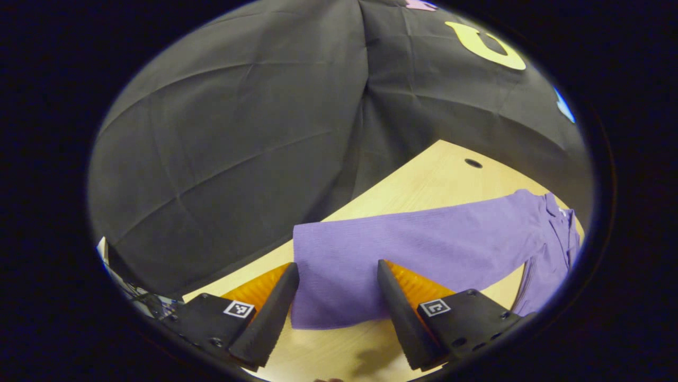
Query: How far from the camera would you say the light wooden table located at [439, 170] is?
Result: About 0.360 m
Query: How far from the camera would you say the spot at pixel [399, 210] is?
Result: About 0.247 m
Query: How far from the camera would you say the spot at pixel [336, 153] is?
Result: About 0.823 m
Query: How far from the camera would you say the spot at pixel [381, 159] is?
Result: About 0.927 m
Query: How far from the camera would you say the spot at pixel [361, 209] is?
Result: About 0.255 m
Query: How far from the camera would you say the spot at pixel [418, 77] is?
Result: About 0.512 m
